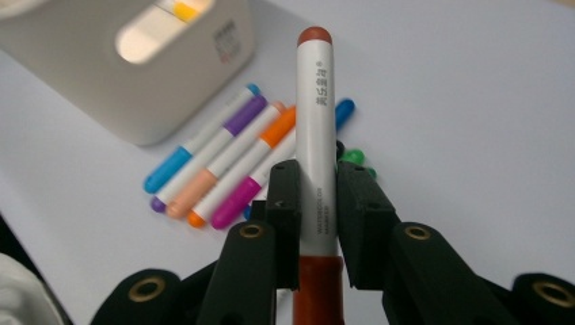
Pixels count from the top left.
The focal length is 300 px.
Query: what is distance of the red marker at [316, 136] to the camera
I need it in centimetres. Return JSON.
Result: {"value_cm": 9.6}
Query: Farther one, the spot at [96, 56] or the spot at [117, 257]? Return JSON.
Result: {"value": "spot at [117, 257]"}
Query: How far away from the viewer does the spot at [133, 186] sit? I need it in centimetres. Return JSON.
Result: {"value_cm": 26.1}
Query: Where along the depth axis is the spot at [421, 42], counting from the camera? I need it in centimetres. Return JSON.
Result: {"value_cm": 29.6}
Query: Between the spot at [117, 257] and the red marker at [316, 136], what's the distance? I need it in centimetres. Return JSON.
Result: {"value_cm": 21.8}
